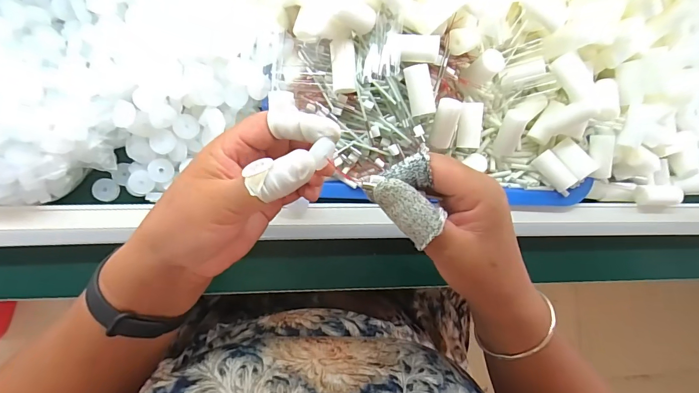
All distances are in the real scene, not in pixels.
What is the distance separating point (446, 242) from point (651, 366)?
1541mm

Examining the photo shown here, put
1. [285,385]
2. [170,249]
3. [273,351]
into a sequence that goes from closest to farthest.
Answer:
[170,249] < [285,385] < [273,351]

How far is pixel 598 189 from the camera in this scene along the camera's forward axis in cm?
39.7

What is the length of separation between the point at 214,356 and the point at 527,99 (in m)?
0.359

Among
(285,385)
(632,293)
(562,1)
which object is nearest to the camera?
(285,385)

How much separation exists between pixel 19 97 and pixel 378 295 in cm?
39.3

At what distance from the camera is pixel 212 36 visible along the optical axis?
30.8cm

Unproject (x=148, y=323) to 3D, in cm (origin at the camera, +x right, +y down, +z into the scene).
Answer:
(-13.8, 8.7, 25.2)

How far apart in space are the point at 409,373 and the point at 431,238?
0.117 m

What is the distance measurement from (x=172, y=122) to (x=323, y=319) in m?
0.230

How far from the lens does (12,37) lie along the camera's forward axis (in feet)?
0.996

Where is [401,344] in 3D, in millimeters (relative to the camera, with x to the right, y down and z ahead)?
(43, 123, 305)

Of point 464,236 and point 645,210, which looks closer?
point 464,236

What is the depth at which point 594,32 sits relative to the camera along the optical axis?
32.4 cm

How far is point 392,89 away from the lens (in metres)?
0.317

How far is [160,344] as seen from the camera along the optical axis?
311 mm

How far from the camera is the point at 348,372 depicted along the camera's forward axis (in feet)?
0.878

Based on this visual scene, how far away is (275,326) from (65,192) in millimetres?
225

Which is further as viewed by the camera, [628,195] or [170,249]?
[628,195]

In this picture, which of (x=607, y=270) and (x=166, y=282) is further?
(x=607, y=270)

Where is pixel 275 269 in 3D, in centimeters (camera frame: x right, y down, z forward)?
(-7.8, 7.7, 38.6)

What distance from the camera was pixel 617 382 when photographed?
4.349 feet

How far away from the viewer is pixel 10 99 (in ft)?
0.938
